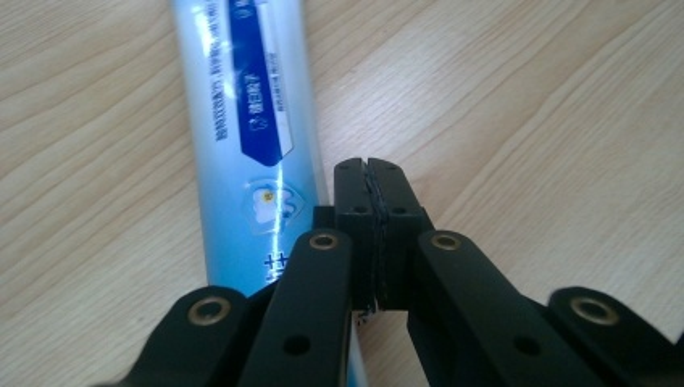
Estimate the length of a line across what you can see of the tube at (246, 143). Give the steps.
Actual span: about 3.8 cm
Endpoints: (196, 150), (313, 135)
Span in the image = sqrt((313 - 196)^2 + (150 - 135)^2) = 118 px
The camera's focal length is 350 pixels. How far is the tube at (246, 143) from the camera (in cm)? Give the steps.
Distance = focal length * actual span / span in the image = 350 * 3.8 / 118 = 11.3 cm
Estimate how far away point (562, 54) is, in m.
0.157
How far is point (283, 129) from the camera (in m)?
0.111
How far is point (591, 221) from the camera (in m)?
0.134
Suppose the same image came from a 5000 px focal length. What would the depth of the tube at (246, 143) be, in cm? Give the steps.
Distance = focal length * actual span / span in the image = 5000 * 3.8 / 118 = 161.0 cm
